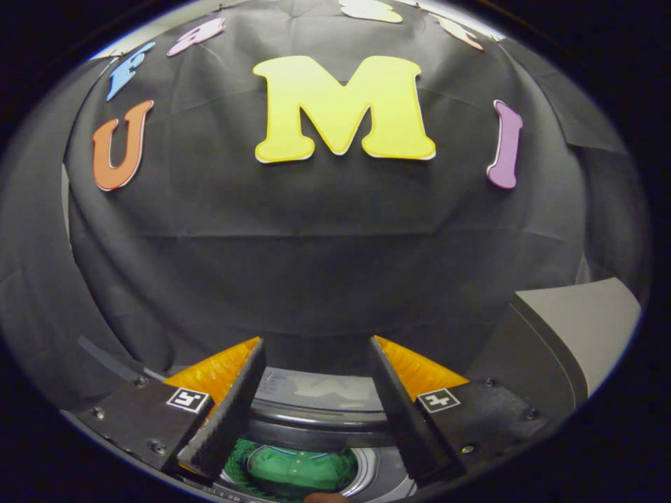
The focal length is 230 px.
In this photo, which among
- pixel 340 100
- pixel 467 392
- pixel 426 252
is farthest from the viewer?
pixel 426 252

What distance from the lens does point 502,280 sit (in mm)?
408

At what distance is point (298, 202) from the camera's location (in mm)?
356

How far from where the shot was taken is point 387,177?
1.117 ft

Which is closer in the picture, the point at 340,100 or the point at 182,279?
the point at 340,100

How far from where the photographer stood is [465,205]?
0.354 metres

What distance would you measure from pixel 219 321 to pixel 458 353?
1.993 ft

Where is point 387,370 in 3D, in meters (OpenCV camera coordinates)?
(0.030, 0.075, 0.105)

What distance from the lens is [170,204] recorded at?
35.1cm

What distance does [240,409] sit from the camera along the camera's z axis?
0.237 feet

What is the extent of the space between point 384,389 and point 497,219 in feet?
1.404

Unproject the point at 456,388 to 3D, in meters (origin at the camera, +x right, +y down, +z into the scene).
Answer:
(0.055, 0.068, 0.069)

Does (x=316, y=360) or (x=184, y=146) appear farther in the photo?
(x=316, y=360)

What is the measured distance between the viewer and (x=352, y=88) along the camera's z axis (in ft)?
0.883

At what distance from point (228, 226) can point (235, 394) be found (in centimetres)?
35.5

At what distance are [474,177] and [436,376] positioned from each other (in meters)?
0.391

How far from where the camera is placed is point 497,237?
1.228 feet

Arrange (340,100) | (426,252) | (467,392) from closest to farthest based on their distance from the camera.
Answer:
(467,392), (340,100), (426,252)

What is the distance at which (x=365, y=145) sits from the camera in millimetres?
315

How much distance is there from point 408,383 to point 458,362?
54.6 centimetres

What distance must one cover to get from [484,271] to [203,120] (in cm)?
65.2

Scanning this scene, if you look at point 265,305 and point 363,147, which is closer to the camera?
point 363,147

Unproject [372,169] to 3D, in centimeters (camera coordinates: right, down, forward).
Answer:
(6.0, -15.0, 33.5)
